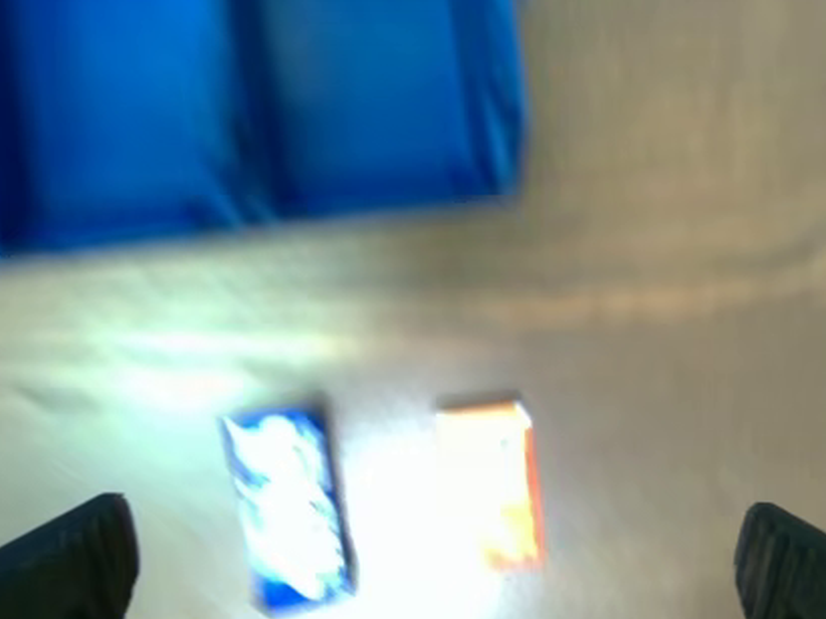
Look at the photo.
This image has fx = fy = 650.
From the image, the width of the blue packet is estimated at 43 mm.
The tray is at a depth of 269 mm.
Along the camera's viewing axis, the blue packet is 269 mm out.
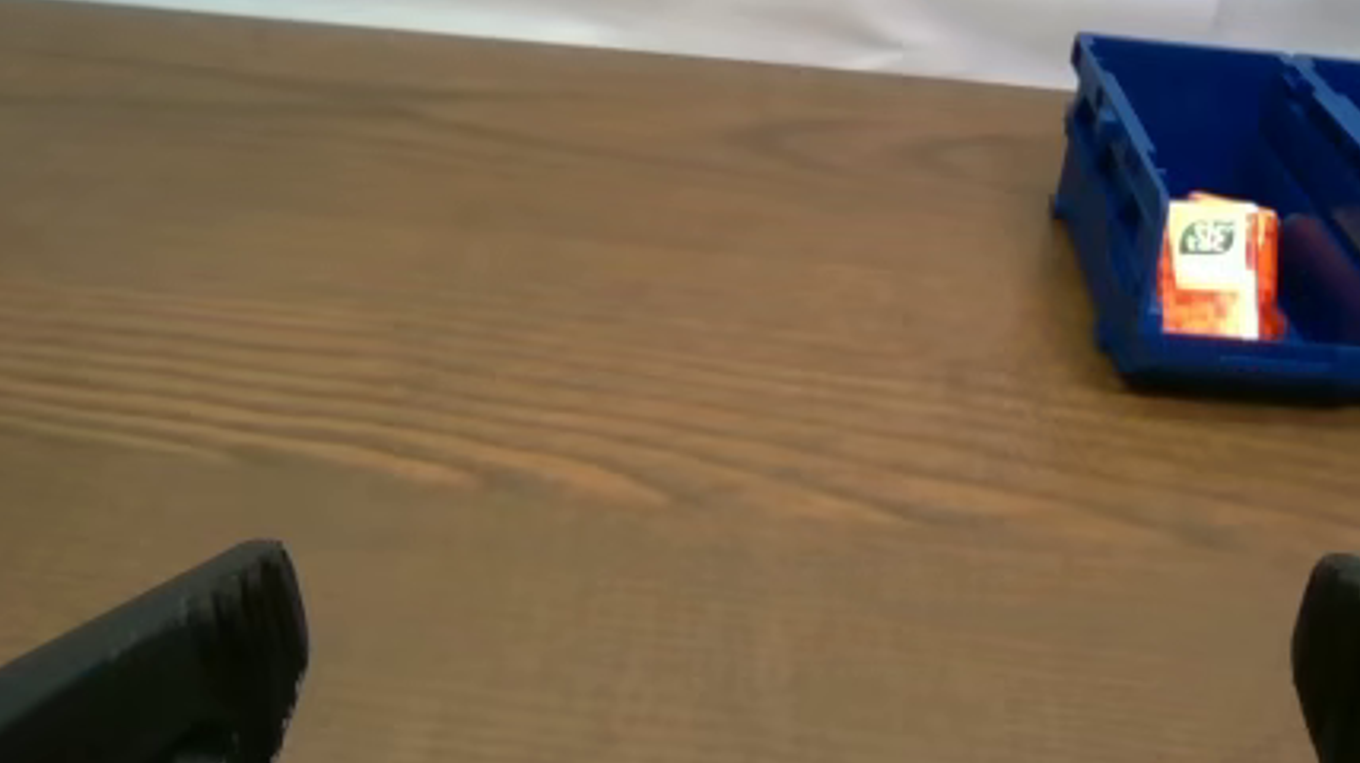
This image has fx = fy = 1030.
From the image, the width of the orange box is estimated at 42 mm.
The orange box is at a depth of 377 mm.
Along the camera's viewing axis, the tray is 386 mm out.
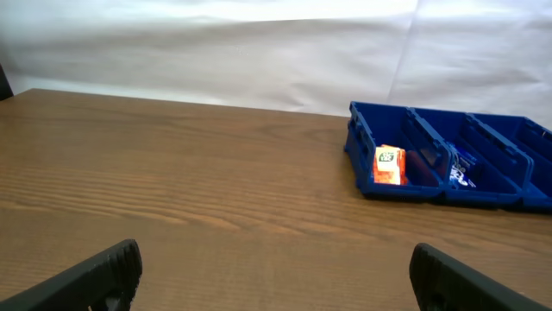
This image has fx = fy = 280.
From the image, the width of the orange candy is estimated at 42 mm.
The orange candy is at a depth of 377 mm.
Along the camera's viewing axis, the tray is 360 mm out.
